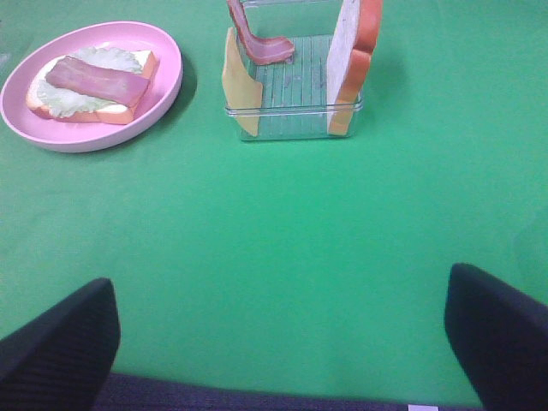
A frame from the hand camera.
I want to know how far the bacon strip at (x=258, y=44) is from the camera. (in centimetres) Close to 51.0cm.
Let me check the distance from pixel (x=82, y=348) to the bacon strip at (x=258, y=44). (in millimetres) 461mm or so.
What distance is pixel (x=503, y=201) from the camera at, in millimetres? The camera is 373mm from pixel (x=503, y=201).
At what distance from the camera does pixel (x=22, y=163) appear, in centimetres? Roughly 45.5cm.
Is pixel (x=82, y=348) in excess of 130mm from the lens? No
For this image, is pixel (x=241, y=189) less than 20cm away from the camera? No
